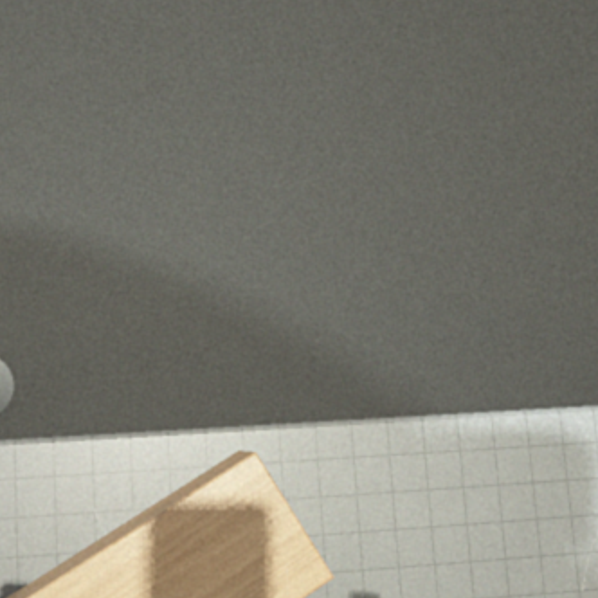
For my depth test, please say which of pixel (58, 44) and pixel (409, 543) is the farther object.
pixel (58, 44)
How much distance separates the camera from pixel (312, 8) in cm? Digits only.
109.2
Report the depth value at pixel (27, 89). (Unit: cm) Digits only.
98.5
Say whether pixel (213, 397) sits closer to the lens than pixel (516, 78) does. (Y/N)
Y
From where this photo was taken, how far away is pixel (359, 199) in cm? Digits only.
104.1
